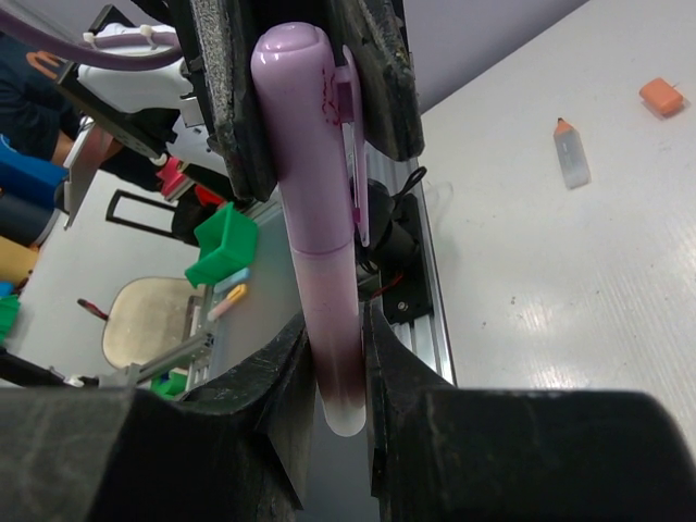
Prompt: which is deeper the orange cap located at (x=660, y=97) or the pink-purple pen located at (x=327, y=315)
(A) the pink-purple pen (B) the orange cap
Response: B

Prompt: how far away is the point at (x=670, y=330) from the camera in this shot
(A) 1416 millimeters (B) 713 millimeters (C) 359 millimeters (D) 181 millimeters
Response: C

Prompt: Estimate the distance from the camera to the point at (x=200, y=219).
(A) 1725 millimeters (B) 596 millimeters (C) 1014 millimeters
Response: A

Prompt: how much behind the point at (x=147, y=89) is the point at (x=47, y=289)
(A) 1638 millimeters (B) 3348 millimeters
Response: A

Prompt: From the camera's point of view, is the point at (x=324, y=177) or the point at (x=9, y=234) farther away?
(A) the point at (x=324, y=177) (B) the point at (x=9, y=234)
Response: B

